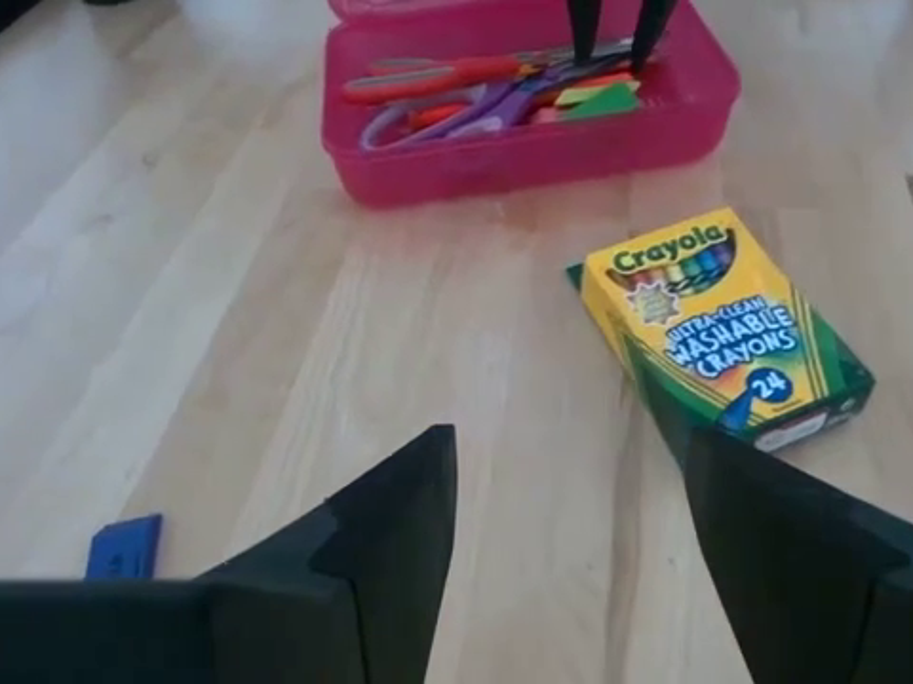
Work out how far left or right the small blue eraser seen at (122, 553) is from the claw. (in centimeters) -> Left 15cm
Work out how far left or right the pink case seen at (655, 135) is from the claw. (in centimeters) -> Right 6cm
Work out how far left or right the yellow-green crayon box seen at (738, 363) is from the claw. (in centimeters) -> Right 7cm
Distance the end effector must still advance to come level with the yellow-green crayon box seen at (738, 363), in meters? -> Approx. 0.12m
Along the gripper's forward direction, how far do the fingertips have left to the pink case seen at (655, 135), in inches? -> Approx. 9in
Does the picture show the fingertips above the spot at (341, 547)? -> Yes
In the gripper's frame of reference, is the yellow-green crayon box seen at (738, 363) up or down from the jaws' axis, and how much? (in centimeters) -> Down 3cm
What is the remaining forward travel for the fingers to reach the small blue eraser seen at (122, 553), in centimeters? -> Approx. 8cm
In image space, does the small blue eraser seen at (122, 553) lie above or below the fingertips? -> Below
